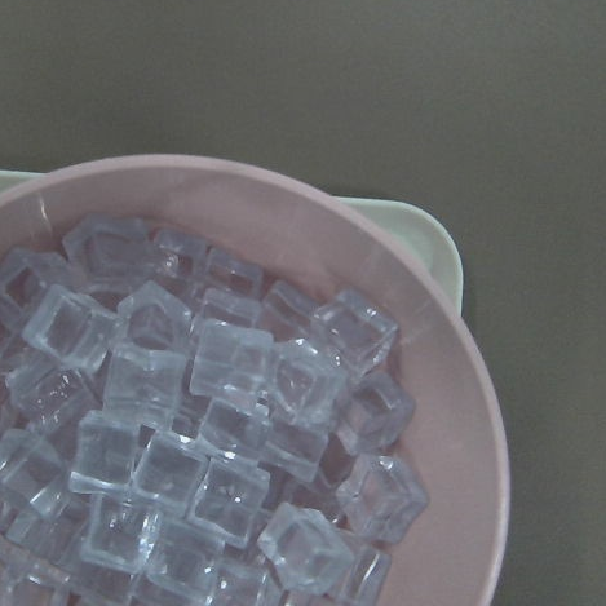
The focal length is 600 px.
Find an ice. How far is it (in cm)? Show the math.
Position in the image: (308, 553)
Opposite edges: (277, 572), (330, 523)
Span in pixels = sqrt((330 - 277)**2 + (572 - 523)**2) = 72 px
Real span ~ 2.5 cm
Distance from the camera = focal length * real span / span in pixels = 600 * 2.5 / 72 = 20.8 cm
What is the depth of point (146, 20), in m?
0.26
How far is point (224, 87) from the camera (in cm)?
26.6
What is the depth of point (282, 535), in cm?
20.7
